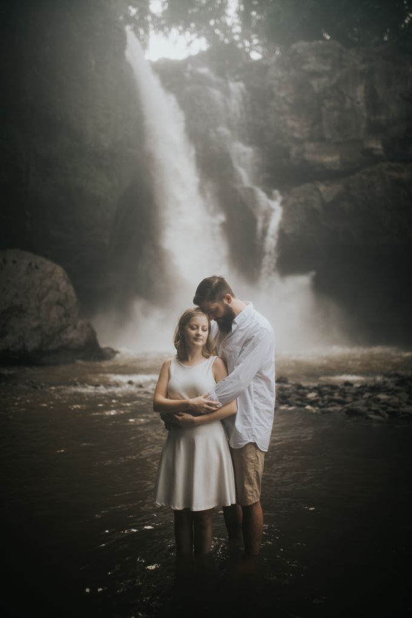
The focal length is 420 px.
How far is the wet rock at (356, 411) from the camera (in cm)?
686.3
